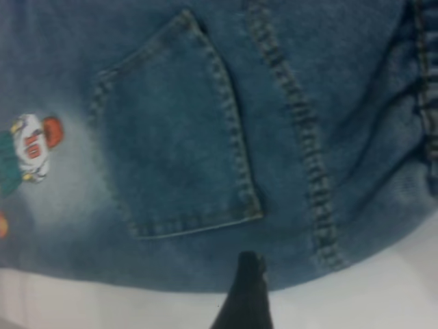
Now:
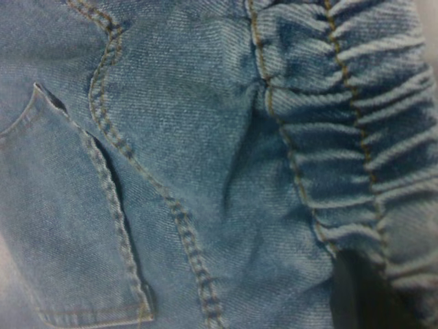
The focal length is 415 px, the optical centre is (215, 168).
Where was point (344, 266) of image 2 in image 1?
on the gripper
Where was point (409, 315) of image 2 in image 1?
on the gripper
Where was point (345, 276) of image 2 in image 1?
on the gripper
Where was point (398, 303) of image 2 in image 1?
on the gripper
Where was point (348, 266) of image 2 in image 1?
on the gripper
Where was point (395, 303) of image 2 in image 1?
on the gripper
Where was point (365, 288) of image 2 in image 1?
on the gripper
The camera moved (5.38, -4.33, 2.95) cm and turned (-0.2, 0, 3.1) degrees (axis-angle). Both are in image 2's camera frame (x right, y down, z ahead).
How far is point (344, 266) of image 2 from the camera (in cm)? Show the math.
Match in image 1: it moves with the camera, so can't triangulate
Depth by eye ≈ 11.6 cm
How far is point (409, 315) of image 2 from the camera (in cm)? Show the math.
Match in image 1: it moves with the camera, so can't triangulate
Depth by eye ≈ 9.4 cm
